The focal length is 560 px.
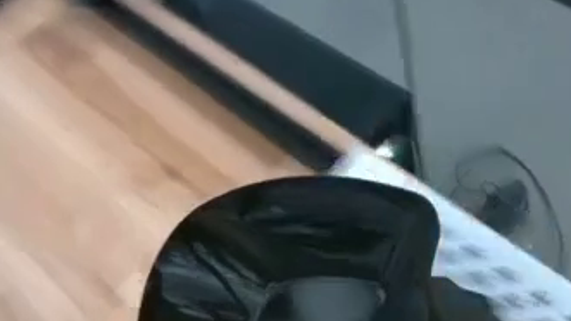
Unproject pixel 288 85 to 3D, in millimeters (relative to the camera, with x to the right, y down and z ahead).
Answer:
(9, -117, 907)

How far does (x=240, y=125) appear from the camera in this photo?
45.5 centimetres

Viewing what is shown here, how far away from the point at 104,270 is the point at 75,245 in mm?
34

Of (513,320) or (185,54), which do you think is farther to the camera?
(185,54)

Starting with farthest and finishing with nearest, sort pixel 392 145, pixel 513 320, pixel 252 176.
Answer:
pixel 392 145 > pixel 252 176 > pixel 513 320

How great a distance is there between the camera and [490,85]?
1.383 metres

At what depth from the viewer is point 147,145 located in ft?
1.536

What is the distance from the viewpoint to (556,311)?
7.80 inches

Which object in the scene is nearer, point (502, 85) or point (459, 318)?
point (459, 318)

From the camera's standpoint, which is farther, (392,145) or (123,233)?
(392,145)

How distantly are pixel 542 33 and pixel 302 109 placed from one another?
4.009 feet

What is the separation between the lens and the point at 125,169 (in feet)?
1.516

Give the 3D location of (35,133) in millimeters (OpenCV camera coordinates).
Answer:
(-204, -21, 504)

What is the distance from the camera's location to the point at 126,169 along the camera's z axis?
0.462 m

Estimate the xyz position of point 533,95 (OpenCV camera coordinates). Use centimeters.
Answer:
(61.8, -16.4, 133.6)

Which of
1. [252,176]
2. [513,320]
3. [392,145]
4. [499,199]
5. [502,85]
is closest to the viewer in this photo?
[513,320]

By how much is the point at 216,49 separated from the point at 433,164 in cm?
92.7

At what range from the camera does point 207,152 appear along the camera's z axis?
0.451m

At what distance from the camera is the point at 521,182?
1.230 metres

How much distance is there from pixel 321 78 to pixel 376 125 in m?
0.126

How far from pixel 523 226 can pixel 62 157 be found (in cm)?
100.1

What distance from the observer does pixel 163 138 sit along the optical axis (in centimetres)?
46.8

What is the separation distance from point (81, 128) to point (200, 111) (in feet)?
0.335
